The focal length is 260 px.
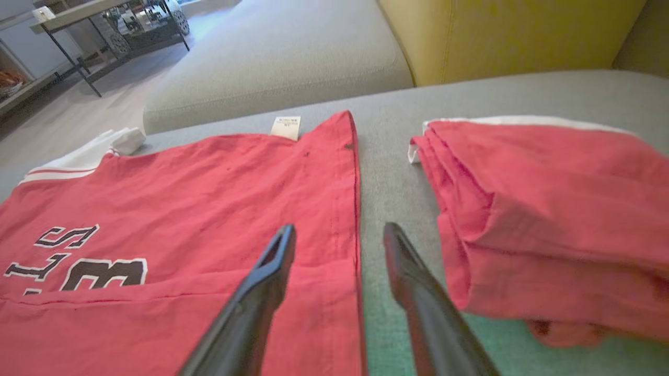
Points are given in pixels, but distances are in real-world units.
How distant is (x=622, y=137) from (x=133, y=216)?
0.359 metres

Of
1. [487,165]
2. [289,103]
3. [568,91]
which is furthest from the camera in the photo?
[289,103]

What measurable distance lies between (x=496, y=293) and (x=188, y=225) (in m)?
0.194

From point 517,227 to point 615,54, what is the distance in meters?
0.523

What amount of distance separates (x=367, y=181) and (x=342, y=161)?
0.028 meters

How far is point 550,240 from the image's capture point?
0.097 meters

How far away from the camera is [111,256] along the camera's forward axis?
0.609 ft

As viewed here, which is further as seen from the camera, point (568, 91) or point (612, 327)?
point (568, 91)

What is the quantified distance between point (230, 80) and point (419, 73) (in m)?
0.353

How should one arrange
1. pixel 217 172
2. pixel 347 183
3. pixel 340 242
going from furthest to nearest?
pixel 217 172 → pixel 347 183 → pixel 340 242

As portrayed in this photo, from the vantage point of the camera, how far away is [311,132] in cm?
24.4

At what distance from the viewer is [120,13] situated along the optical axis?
85.75 inches

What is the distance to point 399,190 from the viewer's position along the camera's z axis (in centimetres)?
19.0

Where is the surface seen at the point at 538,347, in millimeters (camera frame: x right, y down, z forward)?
(96, 66, 119)

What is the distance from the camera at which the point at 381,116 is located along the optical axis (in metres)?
0.265

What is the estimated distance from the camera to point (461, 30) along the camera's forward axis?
36.8cm

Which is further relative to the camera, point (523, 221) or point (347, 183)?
point (347, 183)

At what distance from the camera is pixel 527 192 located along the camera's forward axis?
0.102m

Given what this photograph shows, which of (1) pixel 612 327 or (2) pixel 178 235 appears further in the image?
(2) pixel 178 235

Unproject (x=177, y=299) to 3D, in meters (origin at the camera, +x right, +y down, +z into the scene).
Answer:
(-0.092, 0.053, 0.150)

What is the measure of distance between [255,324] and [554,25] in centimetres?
52.3

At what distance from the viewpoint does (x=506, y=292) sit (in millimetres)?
107

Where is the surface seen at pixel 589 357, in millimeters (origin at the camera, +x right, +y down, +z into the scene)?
(118, 69, 112)
